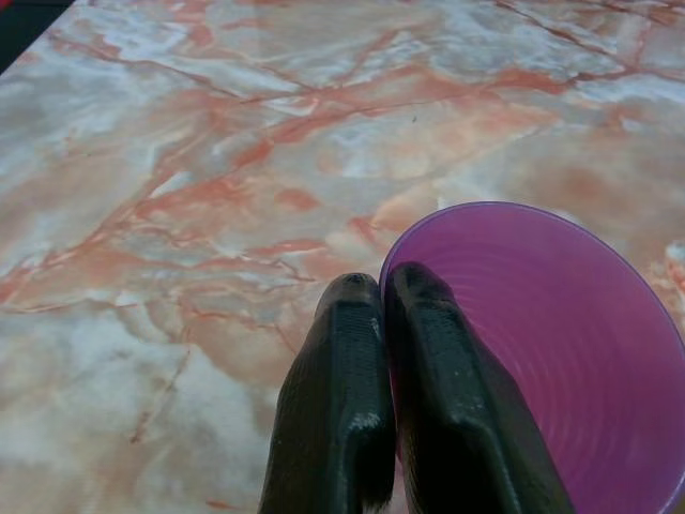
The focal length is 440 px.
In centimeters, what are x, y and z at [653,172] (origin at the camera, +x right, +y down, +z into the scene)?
(21.5, -6.0, 30.4)

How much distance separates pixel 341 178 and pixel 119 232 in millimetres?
138

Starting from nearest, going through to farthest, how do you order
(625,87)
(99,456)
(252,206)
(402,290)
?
1. (402,290)
2. (99,456)
3. (252,206)
4. (625,87)

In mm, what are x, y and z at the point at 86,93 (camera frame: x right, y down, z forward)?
(-213, -135, 352)

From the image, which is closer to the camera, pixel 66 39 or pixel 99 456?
pixel 99 456

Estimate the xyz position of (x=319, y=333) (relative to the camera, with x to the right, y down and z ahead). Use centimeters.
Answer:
(-0.5, 1.2, 7.1)

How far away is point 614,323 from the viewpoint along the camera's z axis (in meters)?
0.113

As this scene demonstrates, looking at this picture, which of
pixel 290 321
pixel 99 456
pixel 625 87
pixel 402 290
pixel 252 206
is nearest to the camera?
pixel 402 290

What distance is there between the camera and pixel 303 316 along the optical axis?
213 millimetres

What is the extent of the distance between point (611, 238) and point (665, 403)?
0.614 ft

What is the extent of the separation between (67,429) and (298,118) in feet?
0.819

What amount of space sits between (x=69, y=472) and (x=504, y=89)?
396 millimetres

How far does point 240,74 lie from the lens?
1.248 feet

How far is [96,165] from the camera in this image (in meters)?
0.289

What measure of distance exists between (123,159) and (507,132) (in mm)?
278

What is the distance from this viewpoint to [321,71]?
0.388 metres

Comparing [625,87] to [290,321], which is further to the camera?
[625,87]

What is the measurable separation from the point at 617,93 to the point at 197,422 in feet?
1.381

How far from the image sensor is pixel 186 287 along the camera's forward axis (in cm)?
22.3

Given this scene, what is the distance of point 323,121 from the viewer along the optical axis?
0.331 metres

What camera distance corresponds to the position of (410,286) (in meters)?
0.084

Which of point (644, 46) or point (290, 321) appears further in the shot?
point (644, 46)

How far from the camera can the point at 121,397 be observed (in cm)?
18.3
